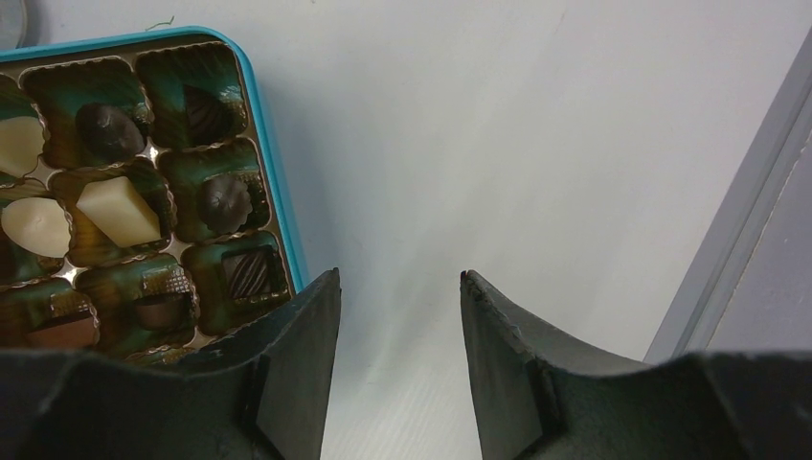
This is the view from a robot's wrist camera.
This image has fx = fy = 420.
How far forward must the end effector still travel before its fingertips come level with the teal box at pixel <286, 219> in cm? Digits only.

3.8

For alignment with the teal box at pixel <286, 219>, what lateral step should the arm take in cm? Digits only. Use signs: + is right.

-5.0

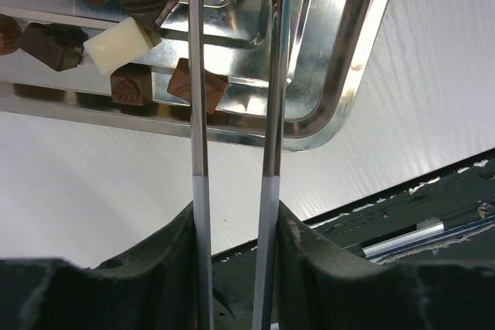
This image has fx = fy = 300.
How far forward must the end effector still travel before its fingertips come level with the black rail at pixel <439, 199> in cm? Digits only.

4.9

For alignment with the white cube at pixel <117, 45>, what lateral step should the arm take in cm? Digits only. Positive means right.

-6.9

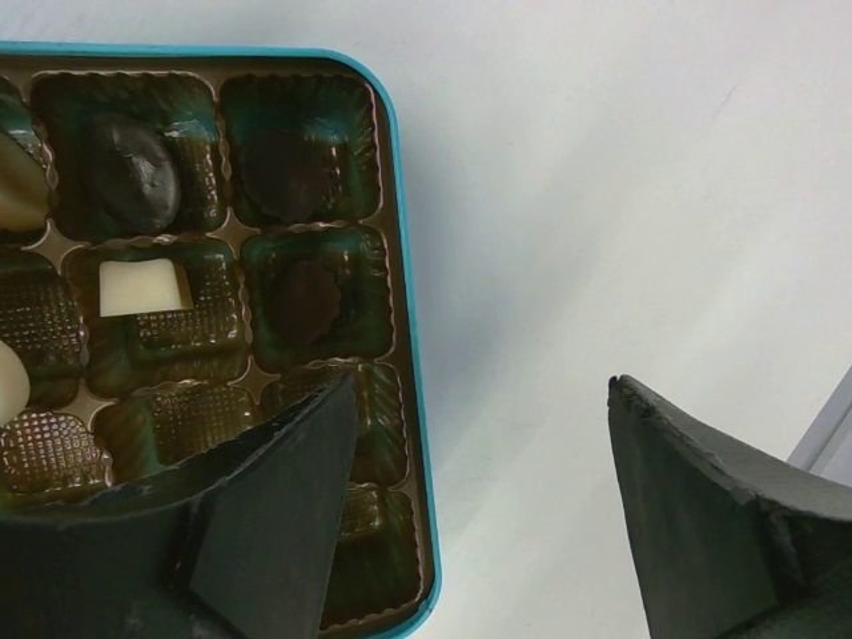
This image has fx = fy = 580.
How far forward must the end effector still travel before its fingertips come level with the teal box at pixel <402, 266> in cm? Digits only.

3.7

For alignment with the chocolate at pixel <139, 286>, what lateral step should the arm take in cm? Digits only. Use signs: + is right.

-9.9

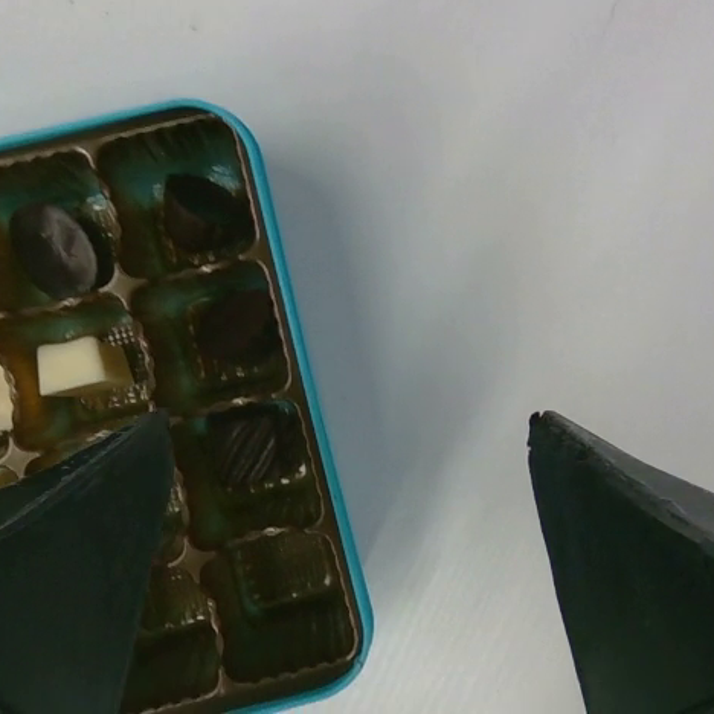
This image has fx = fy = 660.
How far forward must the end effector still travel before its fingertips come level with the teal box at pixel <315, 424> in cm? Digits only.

2.5

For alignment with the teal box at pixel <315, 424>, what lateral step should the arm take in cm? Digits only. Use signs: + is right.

-1.0

